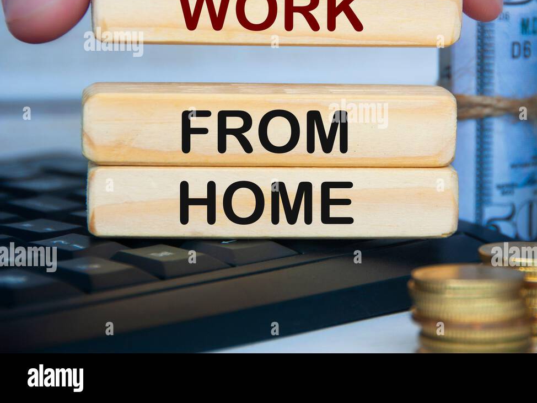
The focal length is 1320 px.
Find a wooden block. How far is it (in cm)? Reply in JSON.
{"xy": [306, 106], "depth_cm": 27.2}
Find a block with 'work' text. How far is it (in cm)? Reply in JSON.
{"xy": [275, 6], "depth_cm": 27.0}
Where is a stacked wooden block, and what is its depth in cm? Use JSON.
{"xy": [272, 122], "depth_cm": 27.2}
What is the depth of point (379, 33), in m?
0.273
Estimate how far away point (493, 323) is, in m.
0.233
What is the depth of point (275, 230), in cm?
27.6
